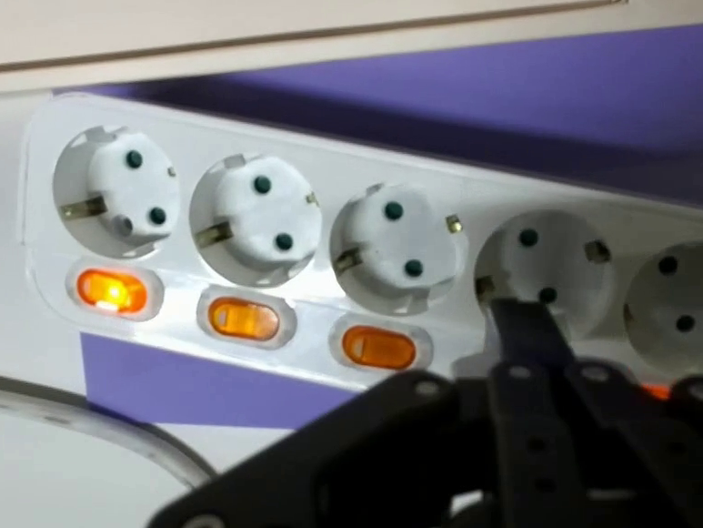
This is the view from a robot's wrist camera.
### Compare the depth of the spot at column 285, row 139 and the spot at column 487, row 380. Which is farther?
the spot at column 285, row 139

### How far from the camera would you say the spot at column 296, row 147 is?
18.8 cm

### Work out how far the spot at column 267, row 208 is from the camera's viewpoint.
21.0 cm

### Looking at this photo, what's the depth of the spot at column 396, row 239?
19.9 cm

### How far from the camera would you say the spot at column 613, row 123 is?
20.5 cm

